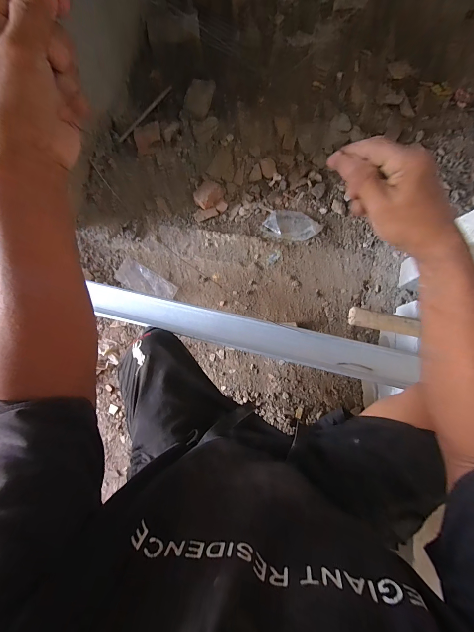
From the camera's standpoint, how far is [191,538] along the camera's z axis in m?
0.23

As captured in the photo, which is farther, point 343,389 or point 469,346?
point 343,389

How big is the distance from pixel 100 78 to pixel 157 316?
0.80m

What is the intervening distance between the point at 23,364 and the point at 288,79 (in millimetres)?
1242

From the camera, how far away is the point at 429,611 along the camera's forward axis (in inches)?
7.19

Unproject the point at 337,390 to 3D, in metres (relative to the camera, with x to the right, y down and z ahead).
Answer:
(0.283, 0.209, 0.777)

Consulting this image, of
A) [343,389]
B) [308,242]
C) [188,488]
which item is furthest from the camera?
[308,242]

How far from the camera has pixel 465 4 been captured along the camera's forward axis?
1.07 metres

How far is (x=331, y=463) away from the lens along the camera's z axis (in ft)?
1.46

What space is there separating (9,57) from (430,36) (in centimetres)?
155.0

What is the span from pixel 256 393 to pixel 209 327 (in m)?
0.28

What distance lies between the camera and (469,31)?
3.452ft

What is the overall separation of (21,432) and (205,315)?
0.43 meters

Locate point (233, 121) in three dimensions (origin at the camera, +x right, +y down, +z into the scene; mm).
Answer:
(-11, -679, 966)

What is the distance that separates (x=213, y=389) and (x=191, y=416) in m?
0.07

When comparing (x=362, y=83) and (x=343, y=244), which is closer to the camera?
(x=343, y=244)

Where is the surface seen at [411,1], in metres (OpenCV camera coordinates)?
(0.703, -1.264, 1.111)

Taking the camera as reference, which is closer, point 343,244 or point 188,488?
point 188,488

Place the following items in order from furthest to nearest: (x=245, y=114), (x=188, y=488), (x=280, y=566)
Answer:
(x=245, y=114)
(x=188, y=488)
(x=280, y=566)

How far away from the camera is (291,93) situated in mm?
987

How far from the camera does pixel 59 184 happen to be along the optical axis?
0.737 ft

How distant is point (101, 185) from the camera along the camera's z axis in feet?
2.90

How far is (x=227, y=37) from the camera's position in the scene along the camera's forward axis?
3.456 feet
